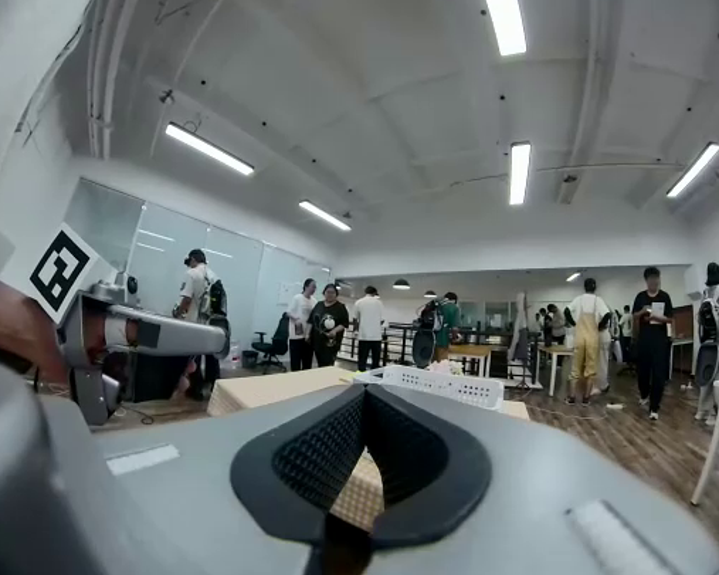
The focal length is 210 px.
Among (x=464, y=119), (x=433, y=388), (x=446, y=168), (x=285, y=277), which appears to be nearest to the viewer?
(x=433, y=388)

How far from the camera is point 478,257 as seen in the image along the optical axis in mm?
3591

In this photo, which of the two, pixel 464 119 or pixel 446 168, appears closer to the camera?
pixel 464 119

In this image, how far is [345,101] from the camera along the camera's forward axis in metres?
2.09

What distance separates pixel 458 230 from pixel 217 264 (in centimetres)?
438.0

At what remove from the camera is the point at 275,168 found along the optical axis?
10.683 ft

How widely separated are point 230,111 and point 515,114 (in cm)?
361.5

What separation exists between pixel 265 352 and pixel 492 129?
185.17 inches

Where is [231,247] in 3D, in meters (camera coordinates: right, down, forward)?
(-2.155, -0.644, 3.279)

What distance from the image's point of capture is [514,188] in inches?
80.36

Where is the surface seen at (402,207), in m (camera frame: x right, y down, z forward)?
(0.963, -1.801, 4.589)

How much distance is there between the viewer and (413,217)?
14.566ft

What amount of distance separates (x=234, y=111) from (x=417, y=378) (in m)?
3.52

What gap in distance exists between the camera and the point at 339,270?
17.542ft

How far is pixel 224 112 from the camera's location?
79.78 inches

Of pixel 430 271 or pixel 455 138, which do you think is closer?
pixel 455 138

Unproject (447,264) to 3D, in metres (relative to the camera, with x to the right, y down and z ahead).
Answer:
(1.700, -0.428, 3.924)

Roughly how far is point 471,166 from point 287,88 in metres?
2.92

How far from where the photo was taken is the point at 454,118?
2112 mm

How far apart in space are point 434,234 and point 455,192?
950mm

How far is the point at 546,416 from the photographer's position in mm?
1796

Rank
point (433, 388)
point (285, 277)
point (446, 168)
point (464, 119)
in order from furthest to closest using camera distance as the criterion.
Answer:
point (285, 277)
point (446, 168)
point (464, 119)
point (433, 388)
